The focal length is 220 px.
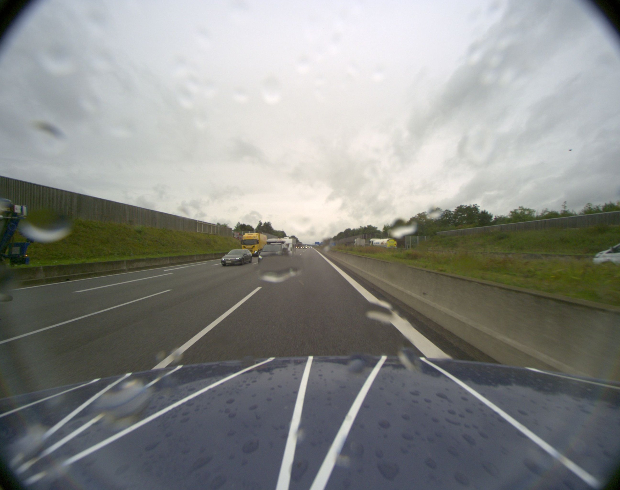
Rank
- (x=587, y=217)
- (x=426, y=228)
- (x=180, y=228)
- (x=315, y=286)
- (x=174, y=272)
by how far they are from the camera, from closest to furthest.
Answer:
1. (x=315, y=286)
2. (x=174, y=272)
3. (x=587, y=217)
4. (x=180, y=228)
5. (x=426, y=228)

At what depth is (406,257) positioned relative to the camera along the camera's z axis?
9.74 metres

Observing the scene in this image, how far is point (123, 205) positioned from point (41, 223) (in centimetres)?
2732

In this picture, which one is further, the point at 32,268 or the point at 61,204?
the point at 61,204

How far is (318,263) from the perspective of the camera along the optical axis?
793 inches

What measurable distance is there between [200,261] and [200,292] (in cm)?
2078

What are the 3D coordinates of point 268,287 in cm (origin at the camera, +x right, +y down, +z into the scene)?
(-178, 164, 897)

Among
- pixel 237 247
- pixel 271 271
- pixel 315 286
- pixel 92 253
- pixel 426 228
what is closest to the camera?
pixel 315 286

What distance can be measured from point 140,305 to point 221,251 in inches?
1364

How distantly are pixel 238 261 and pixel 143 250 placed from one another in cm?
1141

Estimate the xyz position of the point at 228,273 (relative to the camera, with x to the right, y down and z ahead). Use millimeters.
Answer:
(-5586, 1720, 14623)

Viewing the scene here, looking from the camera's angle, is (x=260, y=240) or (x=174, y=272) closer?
(x=174, y=272)

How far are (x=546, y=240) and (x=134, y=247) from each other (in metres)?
46.1

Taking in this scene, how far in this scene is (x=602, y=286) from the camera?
12.8ft

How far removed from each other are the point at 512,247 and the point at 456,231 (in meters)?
21.9

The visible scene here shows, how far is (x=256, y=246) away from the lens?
116 feet

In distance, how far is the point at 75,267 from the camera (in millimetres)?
12944

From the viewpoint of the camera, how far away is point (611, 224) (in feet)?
75.4

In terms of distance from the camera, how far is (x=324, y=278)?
10769 millimetres

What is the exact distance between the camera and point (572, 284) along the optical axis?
401 cm

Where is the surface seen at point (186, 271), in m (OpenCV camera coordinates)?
(-9.24, 1.80, 16.13)

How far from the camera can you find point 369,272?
357 inches

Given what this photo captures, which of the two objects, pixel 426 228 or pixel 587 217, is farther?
pixel 426 228
